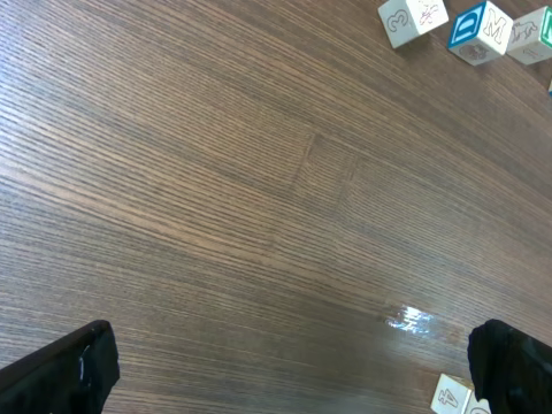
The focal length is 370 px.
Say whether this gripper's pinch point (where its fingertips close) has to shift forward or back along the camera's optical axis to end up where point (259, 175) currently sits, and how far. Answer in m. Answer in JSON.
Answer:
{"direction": "forward", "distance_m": 0.142}

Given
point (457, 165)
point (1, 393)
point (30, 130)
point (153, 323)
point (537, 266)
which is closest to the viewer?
point (1, 393)

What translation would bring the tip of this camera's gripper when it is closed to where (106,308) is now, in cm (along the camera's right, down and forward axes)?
(-9.8, 2.2, 11.5)

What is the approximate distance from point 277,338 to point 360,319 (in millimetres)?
64

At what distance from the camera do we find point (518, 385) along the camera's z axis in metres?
0.075

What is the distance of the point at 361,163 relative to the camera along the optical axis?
0.859 feet

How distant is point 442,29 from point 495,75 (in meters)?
0.066

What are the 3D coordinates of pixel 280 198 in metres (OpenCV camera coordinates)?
(0.003, -0.006, 0.242)

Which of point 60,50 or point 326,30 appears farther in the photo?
point 326,30

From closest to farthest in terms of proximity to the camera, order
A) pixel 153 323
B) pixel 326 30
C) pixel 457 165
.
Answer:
pixel 153 323 → pixel 326 30 → pixel 457 165

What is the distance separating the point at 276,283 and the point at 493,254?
0.202 meters

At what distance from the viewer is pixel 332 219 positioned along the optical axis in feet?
0.839

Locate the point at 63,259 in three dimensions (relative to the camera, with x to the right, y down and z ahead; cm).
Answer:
(-11.1, 2.7, 20.2)

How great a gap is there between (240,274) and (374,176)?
0.383 feet

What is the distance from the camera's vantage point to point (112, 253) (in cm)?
21.0

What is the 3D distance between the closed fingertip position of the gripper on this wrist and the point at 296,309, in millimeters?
159

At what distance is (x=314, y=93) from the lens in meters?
0.247

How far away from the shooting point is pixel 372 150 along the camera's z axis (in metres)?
0.264

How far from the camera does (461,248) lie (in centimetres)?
29.9

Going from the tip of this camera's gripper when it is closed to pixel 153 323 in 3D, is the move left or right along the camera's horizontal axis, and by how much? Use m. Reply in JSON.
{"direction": "left", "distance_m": 0.076}

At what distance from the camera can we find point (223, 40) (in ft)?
0.740

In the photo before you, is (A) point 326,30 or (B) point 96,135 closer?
(B) point 96,135

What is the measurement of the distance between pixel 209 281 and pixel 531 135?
0.309m

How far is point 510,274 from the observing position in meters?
0.321

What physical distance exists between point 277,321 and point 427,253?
5.13 inches

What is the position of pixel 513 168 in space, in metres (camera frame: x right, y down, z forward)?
(0.211, -0.034, 0.316)

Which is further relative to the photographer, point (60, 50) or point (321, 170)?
point (321, 170)
